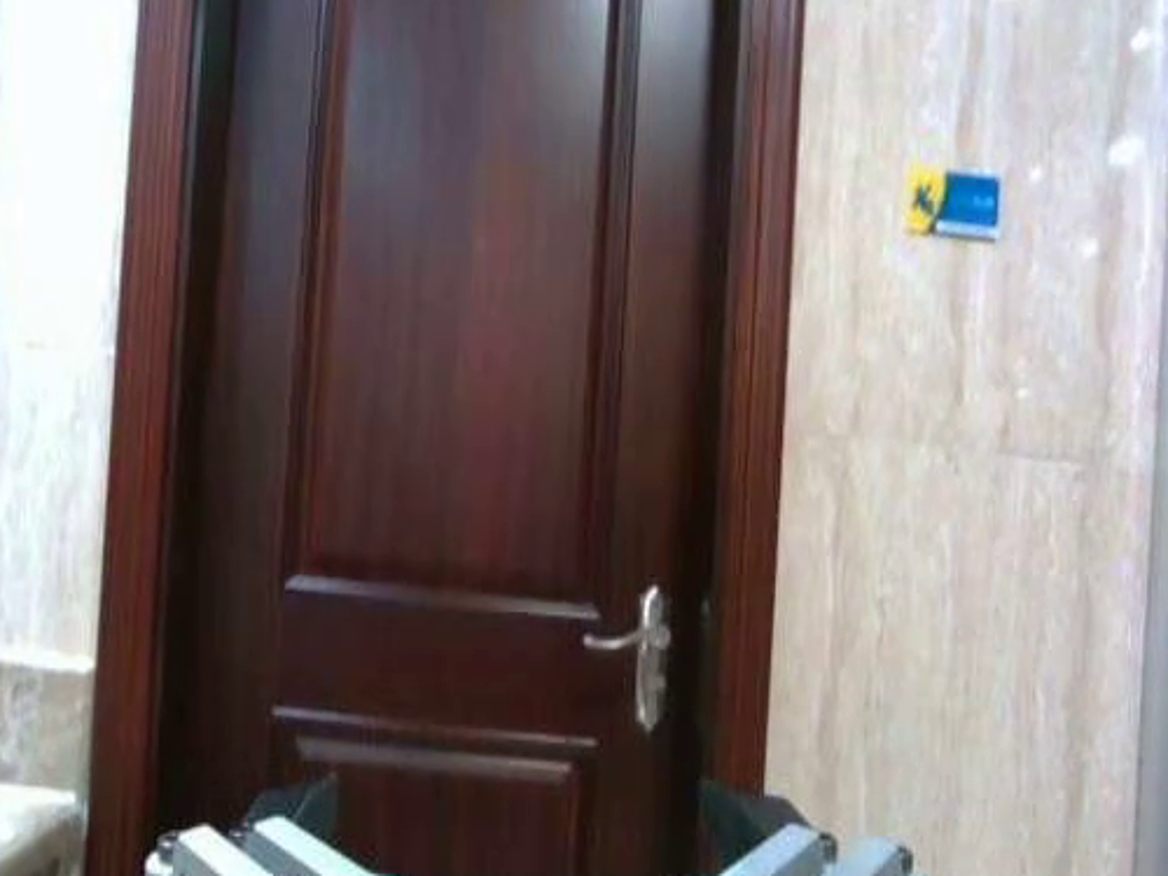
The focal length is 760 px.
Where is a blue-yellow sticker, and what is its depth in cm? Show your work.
Position in the image: (951, 204)
Edges: (910, 200), (999, 208)
Span in pixels = √((999 − 910)² + (208 − 200)²) = 89 px
Physical span ≈ 12.0 cm
Distance = focal length × physical span ÷ span in pixels = 760 × 12.0 ÷ 89 = 102.5 cm
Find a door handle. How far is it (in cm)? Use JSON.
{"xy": [650, 636], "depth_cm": 104.5}
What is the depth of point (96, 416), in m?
0.932
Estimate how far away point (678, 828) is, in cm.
102.7
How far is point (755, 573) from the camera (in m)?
0.949
